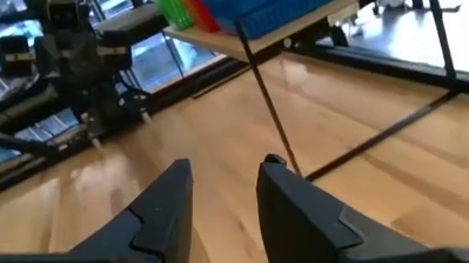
the blue basket seen at (x=299, y=2) above/below tool axis (wrist cam) (millimeters; positive means up) ... +23
sensor-to-blue basket seen at (x=299, y=2) distance (millimeters) ... 360
L/R of the blue basket seen at (x=299, y=2) w.r.t. gripper ... right
